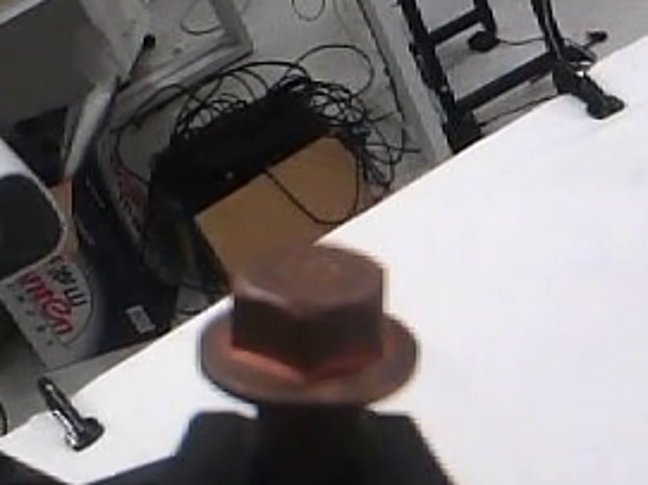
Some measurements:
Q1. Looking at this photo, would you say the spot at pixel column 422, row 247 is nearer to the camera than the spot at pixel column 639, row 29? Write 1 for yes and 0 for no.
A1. 1

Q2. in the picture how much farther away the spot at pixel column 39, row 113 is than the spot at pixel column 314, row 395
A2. The gap is 216 cm.

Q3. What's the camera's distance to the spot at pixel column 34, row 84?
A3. The depth is 224 cm.

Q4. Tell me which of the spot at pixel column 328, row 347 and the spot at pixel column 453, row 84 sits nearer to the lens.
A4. It looks like the spot at pixel column 328, row 347 is nearer.

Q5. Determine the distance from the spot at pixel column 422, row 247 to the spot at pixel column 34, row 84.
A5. Roughly 165 cm in a straight line.

